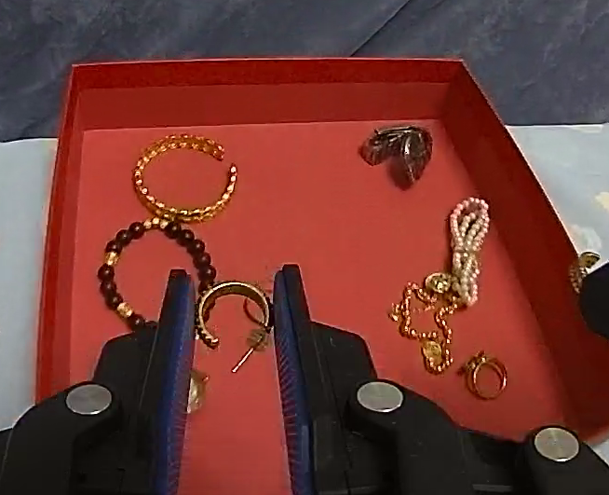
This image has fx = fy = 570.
1. Let me know whether the surface at x=308, y=264 is farther from the camera than 20 inches.
No
2. whether the surface at x=399, y=327 is farther from the viewer than the surface at x=465, y=34
No
3. Depth reading at the surface at x=480, y=330 in inches? No need to be exact.
About 11 inches
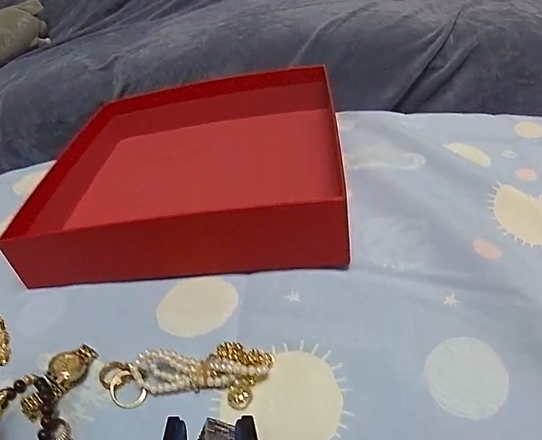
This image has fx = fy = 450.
4. Let me know whether the red open box located at x=208, y=192 is farther from the camera than 7 inches.
Yes
5. whether the surface at x=7, y=234 is farther from the viewer than the small gold watch located at x=67, y=368
Yes
6. Depth reading at the surface at x=427, y=129 in inches? No need to be exact.
About 16 inches
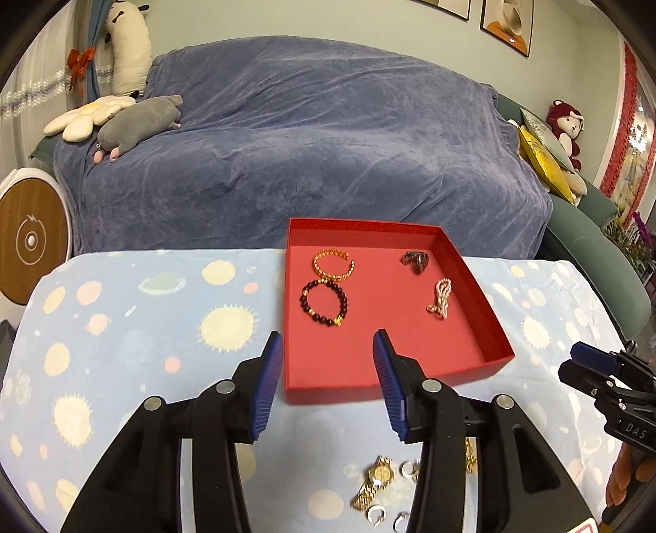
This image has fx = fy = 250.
7. Let me know whether the red tray located at x=488, y=324 is farther from the camera than 4.3 inches.
Yes
8. whether the worktop located at x=135, y=328 is farther from the viewer than the brown hair clip located at x=415, y=259
No
9. Depth reading at the gold watch located at x=375, y=482 in inches? No need to be exact.
About 6 inches
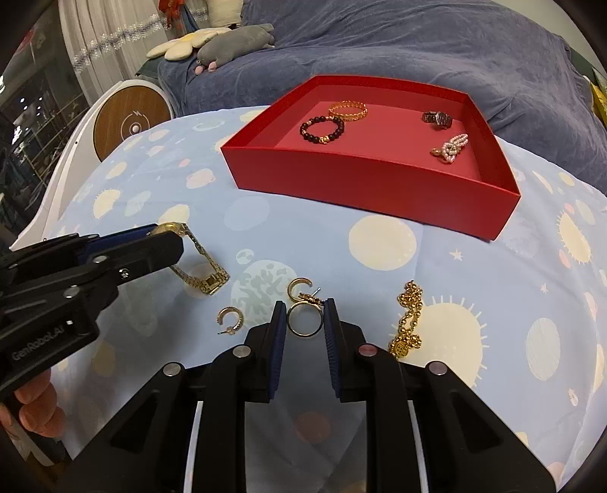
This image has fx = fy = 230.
10. Let me know whether the surface at x=387, y=274 is farther from the camera than 10 inches.
No
11. whether the surface at x=390, y=330 is farther from the viewer than the surface at x=130, y=100
No
12. Depth reading at the surface at x=229, y=284 in inches? No need to be exact.
About 6 inches
